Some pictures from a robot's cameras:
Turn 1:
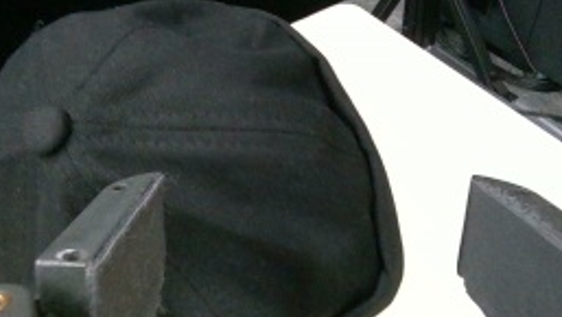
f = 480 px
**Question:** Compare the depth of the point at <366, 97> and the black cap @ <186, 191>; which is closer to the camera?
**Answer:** The black cap @ <186, 191>

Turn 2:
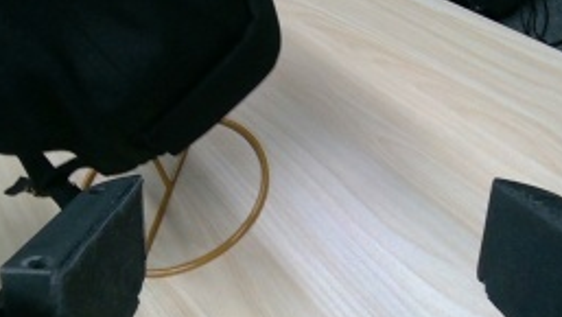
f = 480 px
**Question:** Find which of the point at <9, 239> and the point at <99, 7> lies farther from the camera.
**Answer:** The point at <9, 239>

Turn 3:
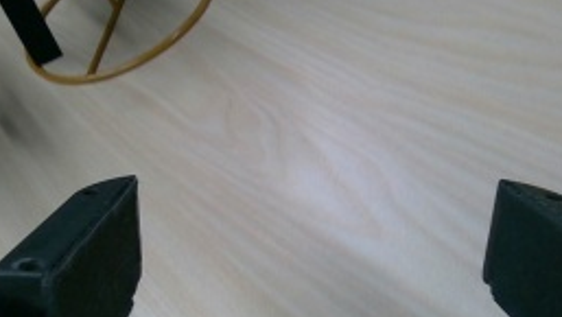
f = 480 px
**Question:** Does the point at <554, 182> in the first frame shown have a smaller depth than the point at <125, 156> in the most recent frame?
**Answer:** Nope

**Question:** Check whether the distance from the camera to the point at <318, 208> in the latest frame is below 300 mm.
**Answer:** Yep

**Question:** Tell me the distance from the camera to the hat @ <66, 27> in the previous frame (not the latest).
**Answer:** 187 mm

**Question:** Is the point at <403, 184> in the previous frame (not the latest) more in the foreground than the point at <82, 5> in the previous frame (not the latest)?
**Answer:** Nope

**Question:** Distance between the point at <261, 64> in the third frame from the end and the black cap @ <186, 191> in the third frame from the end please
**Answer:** 55 mm

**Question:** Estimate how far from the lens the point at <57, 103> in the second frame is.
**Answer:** 201 mm

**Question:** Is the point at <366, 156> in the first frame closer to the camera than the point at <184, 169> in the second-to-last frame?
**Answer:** Yep

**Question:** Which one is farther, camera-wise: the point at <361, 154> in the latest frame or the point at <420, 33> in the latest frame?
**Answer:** The point at <420, 33> in the latest frame

